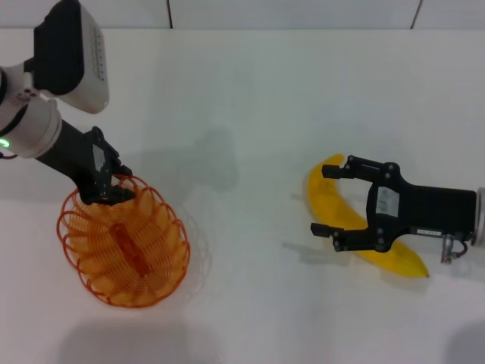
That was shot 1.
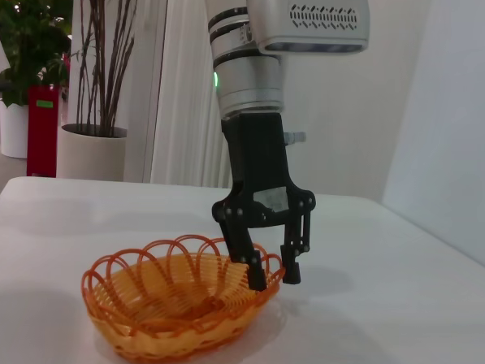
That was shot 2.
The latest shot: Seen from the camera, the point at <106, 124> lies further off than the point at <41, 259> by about 1.77 metres.
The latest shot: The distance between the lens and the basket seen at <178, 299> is 0.43 metres.
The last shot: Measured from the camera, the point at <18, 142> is 3.04 metres away.
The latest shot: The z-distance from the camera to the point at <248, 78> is 0.37 metres.
